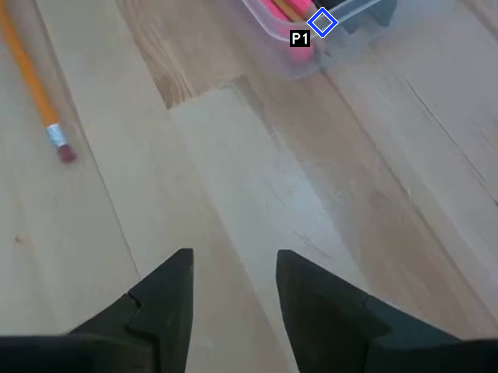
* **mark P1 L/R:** right
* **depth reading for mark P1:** 17.0cm
